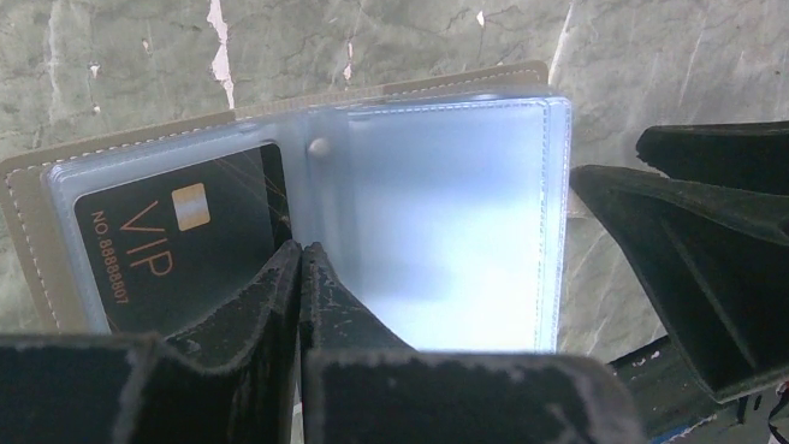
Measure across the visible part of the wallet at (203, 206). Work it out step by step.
Actual size: about 14.3 cm
Opposite edges: (1, 206), (564, 206)
Size in the image = 564 - 1 = 563 px
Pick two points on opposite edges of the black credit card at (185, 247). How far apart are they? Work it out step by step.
Actual size: about 5.2 cm
Opposite edges: (92, 273), (287, 220)
Size in the image = sqrt((287 - 92)^2 + (273 - 220)^2) = 202 px
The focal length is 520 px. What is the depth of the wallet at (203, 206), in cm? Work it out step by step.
Distance from the camera = focal length * actual size / size in the image = 520 * 14.3 / 563 = 13.2 cm
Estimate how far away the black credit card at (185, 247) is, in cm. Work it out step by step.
Distance from the camera = focal length * actual size / size in the image = 520 * 5.2 / 202 = 13.4 cm
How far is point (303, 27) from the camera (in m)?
0.14
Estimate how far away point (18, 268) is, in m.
0.13
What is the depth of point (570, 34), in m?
0.18
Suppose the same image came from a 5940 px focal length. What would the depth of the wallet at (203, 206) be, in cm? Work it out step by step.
Distance from the camera = focal length * actual size / size in the image = 5940 * 14.3 / 563 = 150.9 cm
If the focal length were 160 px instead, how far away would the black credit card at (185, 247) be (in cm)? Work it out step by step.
Distance from the camera = focal length * actual size / size in the image = 160 * 5.2 / 202 = 4.1 cm
